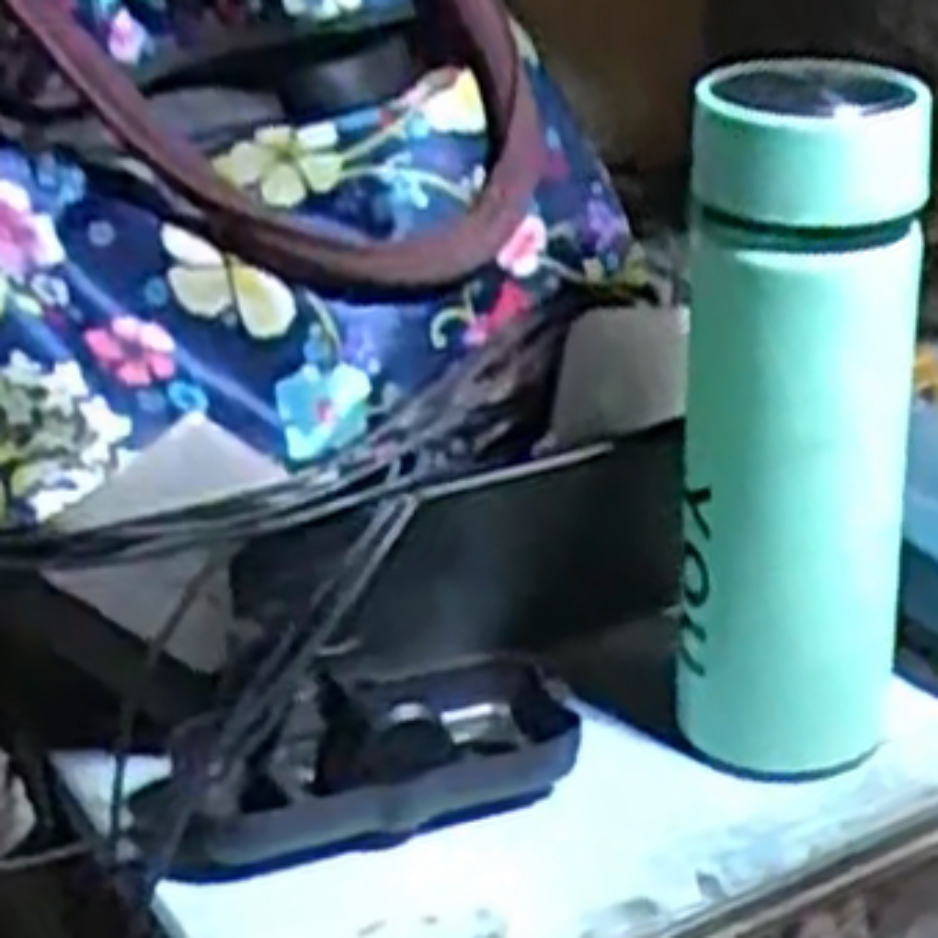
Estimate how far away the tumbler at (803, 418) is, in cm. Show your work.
Endpoints: (812, 57), (793, 779)
True size ≈ 20.8 cm
Size in the image = √((812 - 793)² + (779 - 57)²) = 722 px
Focal length ≈ 1780 px
Distance from the camera = focal length × true size / size in the image = 1780 × 20.8 / 722 = 51.3 cm
